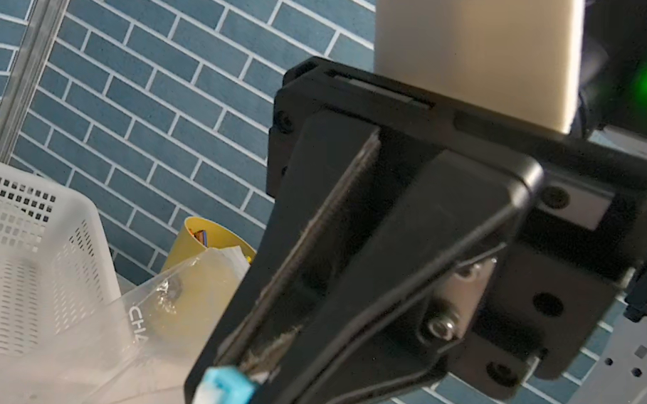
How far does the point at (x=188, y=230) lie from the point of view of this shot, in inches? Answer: 22.6 in
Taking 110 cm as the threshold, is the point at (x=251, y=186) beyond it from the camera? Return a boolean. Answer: false
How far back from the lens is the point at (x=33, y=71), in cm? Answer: 67.4 cm
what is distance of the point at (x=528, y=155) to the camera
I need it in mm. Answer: 131 mm
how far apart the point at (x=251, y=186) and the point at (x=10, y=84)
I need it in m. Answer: 0.421 m
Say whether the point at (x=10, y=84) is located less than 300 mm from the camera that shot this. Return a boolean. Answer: false
